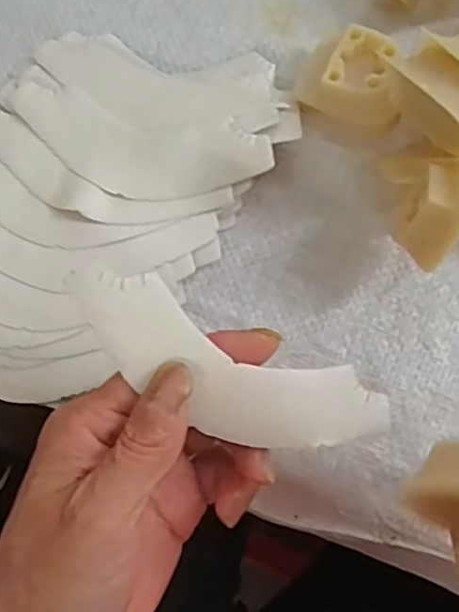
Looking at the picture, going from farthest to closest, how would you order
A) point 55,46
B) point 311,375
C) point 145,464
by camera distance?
point 55,46, point 311,375, point 145,464

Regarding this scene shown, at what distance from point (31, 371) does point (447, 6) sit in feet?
0.855

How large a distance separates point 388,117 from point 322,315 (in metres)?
0.090

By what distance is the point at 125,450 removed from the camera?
0.656 ft

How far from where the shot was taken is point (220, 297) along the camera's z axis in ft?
0.934

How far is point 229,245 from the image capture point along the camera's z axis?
29.0 cm

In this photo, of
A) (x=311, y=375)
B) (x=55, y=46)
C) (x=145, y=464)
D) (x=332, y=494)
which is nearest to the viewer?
(x=145, y=464)

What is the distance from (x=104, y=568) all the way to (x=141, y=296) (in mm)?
82

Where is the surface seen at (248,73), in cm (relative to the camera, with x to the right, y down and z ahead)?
(0.9, -10.7, 29.5)

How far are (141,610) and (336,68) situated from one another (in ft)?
0.748

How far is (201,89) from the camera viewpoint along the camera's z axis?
0.287 m

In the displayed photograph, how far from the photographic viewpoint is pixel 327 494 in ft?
0.900

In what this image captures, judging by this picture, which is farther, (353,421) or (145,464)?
(353,421)

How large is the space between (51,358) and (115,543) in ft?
0.341

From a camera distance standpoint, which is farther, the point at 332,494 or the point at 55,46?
the point at 55,46

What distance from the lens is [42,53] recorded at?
29.8 cm

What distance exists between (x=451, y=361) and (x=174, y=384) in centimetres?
13.9

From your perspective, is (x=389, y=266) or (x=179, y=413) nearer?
(x=179, y=413)

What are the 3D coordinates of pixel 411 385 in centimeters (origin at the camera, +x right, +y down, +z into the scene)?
(7.8, 3.4, 28.0)

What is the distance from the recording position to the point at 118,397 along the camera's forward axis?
0.213m

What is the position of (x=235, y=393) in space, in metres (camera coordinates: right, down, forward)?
(0.002, 0.030, 0.219)

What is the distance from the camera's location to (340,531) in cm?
28.1

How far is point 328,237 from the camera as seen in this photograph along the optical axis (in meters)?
0.292
